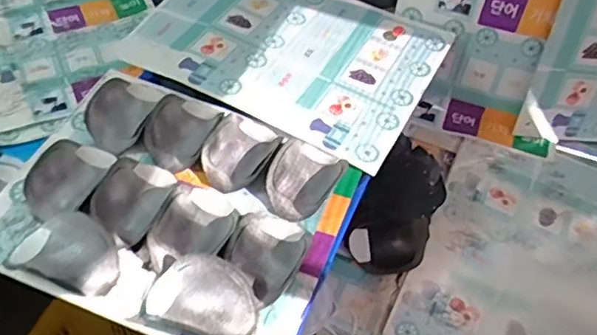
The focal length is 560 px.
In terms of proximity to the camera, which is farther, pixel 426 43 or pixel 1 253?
pixel 426 43

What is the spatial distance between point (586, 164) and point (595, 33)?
28.0cm

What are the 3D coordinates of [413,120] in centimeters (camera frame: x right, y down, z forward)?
(24.8, -10.1, 121.8)

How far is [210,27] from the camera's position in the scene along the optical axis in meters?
1.056

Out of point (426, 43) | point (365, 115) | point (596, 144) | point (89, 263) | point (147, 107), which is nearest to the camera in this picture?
point (89, 263)

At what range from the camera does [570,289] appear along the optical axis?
3.306 feet

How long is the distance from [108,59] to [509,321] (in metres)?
0.969

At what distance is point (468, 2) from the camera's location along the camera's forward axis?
110.0cm

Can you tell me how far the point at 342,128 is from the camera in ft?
3.100

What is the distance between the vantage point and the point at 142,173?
85.7cm

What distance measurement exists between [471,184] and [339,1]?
456 millimetres

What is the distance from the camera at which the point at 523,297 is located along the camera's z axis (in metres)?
0.978

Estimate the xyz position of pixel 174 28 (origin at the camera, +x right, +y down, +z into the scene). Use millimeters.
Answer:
(-230, -257, 1048)

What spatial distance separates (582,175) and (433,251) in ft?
1.329

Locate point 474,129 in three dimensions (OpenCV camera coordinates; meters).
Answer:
(0.383, -0.082, 1.224)

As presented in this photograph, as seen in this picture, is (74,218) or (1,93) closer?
(74,218)

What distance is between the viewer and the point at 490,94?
1.191 meters

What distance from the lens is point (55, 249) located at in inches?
29.78

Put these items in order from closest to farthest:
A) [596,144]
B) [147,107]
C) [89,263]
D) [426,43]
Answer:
[89,263] → [147,107] → [426,43] → [596,144]

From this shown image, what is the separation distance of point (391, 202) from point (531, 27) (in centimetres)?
46.6

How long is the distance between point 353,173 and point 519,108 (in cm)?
51.4

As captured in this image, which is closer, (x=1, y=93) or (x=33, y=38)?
(x=1, y=93)

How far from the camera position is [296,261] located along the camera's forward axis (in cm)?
77.5
